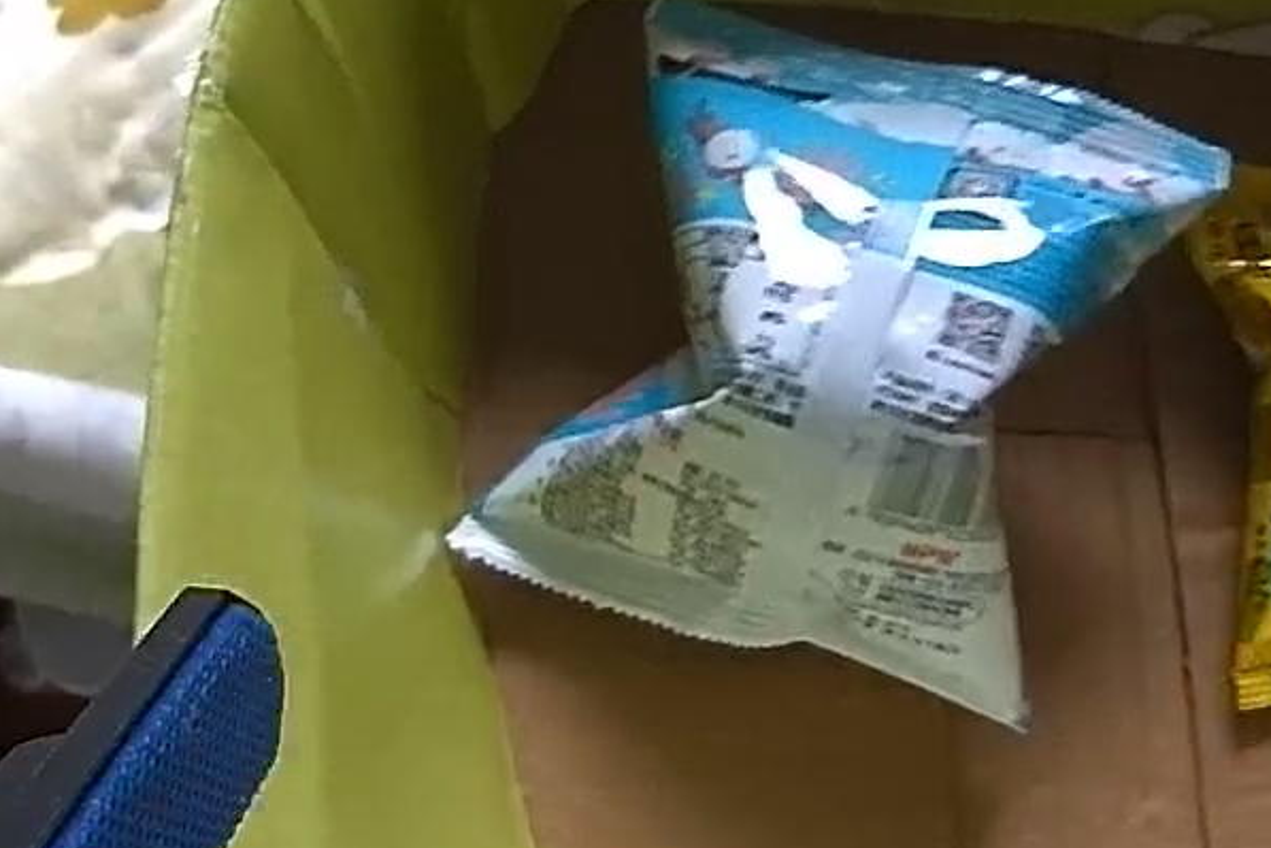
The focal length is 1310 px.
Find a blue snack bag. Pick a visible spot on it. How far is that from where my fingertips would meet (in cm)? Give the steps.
Where the fingertips would meet: at (810, 588), depth ≈ 13.1 cm
Blue snack bag: at (890, 231), depth ≈ 22.4 cm
Forward = object depth − fingertip depth = 22.4 − 13.1 = 9.3 cm
Right of the fingertips ≈ 1.4 cm
Down from the fingertips ≈ -3.8 cm
Distance = √(forward² + right² + down²) = √(9.3² + 1.4² + (-3.8)²) = 10.1 cm
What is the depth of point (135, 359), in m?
0.45
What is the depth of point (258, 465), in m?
0.16
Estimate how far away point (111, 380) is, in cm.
44.2
